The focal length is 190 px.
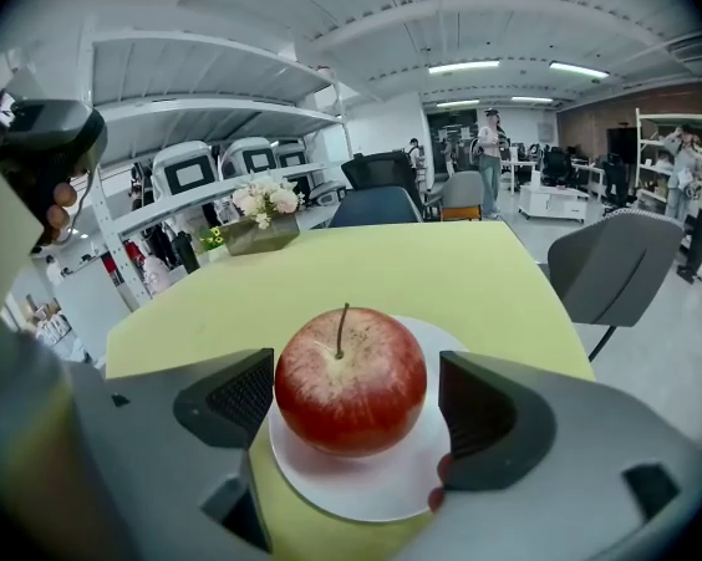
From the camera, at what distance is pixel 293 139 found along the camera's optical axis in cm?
172.0

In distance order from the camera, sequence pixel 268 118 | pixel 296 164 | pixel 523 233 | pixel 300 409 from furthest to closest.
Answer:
pixel 523 233 → pixel 296 164 → pixel 268 118 → pixel 300 409

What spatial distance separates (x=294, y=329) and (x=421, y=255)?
22.7cm

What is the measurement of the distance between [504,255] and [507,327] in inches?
6.17

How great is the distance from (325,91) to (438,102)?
131.21 inches

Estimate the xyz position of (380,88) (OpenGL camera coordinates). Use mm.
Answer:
(718, 4572, -3166)

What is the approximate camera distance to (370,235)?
0.43 metres

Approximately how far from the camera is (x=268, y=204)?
0.40 m

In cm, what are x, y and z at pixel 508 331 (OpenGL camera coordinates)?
(14.8, -5.1, -14.6)

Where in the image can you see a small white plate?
(376, 493)

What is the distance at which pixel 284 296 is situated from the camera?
0.28m

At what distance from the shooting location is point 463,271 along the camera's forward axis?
240mm

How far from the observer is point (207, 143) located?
981 millimetres

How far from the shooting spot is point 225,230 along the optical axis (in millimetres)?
465

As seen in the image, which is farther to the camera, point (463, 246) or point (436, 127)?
point (436, 127)

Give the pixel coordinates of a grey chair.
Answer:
[619,265]

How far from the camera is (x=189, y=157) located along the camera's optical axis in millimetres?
613

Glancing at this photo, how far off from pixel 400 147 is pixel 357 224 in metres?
5.16

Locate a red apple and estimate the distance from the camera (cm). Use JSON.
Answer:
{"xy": [349, 380], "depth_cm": 6.7}

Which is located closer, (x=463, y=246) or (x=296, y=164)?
(x=463, y=246)
